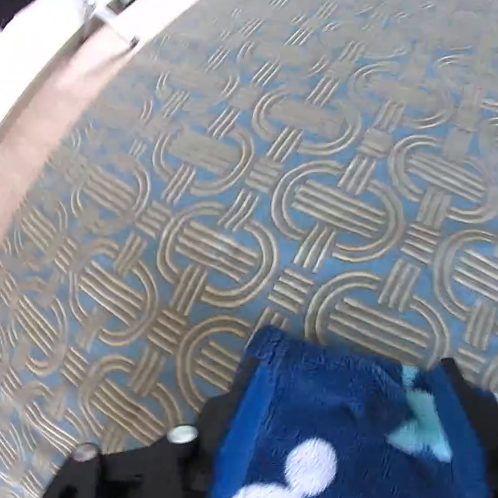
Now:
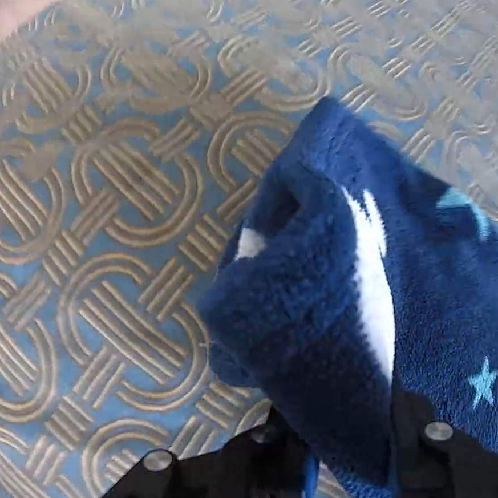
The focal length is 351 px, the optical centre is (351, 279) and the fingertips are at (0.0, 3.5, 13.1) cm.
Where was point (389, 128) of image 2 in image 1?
[358, 276]
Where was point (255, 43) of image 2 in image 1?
[189, 222]
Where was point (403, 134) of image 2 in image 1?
[378, 276]
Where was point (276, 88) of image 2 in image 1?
[218, 282]
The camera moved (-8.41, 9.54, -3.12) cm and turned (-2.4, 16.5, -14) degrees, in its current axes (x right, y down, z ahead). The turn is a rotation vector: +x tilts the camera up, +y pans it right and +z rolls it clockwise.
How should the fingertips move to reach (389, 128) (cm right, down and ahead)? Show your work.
In image 1: (358, 276)
Lens distortion: large, but it has little effect on this depth
With the camera's turn undone = (358, 276) rotated by (2.4, -16.5, 14) degrees = (258, 250)
Shift in x = 258 - 389 = -131 px
Pixels from centre = 258 - 351 = -93 px
Depth = (focal length * move right - pixels from centre * move ahead) / shift = (351 * (-8.41) - (-93) * (-3.12)) / (-131) = (-2951.91 - 290.16) / (-131) = -3242.07 / (-131) = 24.7 cm
Right of the camera: about 2.9 cm
Down from the camera: about -11.5 cm
Offset = (right, down, depth) - fingertips = (2.9, -11.5, 24.7) - (0.0, 3.5, 13.1) = (2.9, -15.0, 11.6) cm
Is that point where the fingertips would close? no
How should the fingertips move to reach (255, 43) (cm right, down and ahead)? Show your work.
In image 1: (189, 222)
Lens distortion: large, but it has little effect on this depth
With the camera's turn undone = (189, 222) rotated by (2.4, -16.5, 14) degrees = (68, 134)
Shift in x = 68 - 255 = -187 px
Pixels from centre = 68 - 351 = -283 px
Depth = (focal length * move right - pixels from centre * move ahead) / shift = (351 * (-8.41) - (-283) * (-3.12)) / (-187) = (-2951.91 - 882.96) / (-187) = -3834.87 / (-187) = 20.5 cm
Right of the camera: about -7.0 cm
Down from the camera: about -17.1 cm
Offset = (right, down, depth) - fingertips = (-7.0, -17.1, 20.5) - (0.0, 3.5, 13.1) = (-7.0, -20.6, 7.4) cm
Is that point where the fingertips would close? no
